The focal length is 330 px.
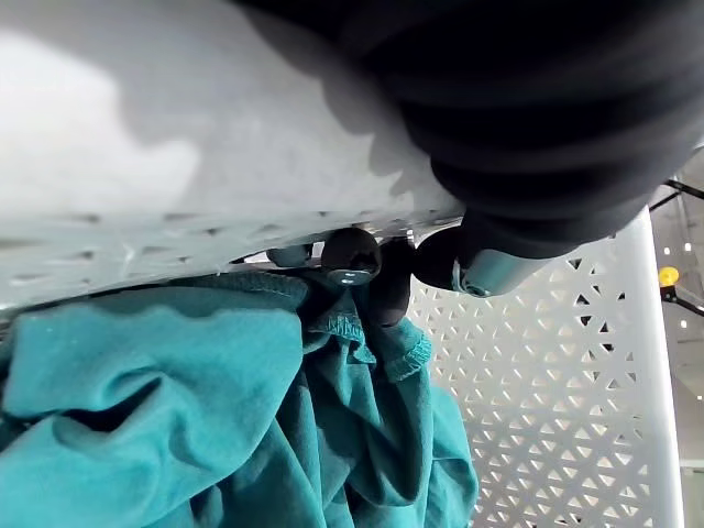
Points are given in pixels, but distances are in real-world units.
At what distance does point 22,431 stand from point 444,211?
0.371 feet

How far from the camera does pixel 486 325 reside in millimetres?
209

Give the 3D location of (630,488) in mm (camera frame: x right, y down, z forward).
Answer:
(134, 107, 163)

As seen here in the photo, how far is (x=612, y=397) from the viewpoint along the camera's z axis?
0.539 ft

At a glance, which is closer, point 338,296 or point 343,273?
point 343,273

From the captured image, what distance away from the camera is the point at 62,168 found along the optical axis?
0.037 metres

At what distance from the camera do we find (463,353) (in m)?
0.222

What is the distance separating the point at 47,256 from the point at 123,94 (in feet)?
0.108

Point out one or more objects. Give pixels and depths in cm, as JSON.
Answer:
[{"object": "dark ribbed cover", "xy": [550, 99], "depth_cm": 4.5}]

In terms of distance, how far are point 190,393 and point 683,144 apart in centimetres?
11.2

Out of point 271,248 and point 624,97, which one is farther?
point 271,248

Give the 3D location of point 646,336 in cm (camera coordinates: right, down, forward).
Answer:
(13.0, 2.8, 15.1)

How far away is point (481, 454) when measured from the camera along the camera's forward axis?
0.216 meters

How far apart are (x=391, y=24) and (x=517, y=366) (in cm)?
19.6

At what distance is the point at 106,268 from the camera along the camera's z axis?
0.068 metres

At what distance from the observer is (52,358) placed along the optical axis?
7.6 centimetres

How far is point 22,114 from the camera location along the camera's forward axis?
33mm

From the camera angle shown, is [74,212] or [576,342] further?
[576,342]
